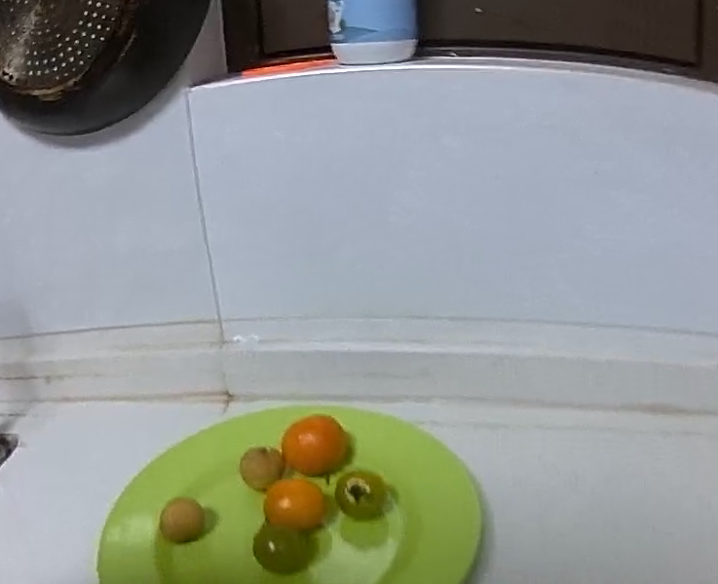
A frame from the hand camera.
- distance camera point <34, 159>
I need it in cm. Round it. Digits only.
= 44
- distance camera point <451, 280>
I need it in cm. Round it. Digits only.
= 43
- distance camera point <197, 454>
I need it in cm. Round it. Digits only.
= 38
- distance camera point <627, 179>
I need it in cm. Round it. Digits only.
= 37
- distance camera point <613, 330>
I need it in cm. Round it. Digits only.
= 42
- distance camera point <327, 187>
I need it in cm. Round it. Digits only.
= 42
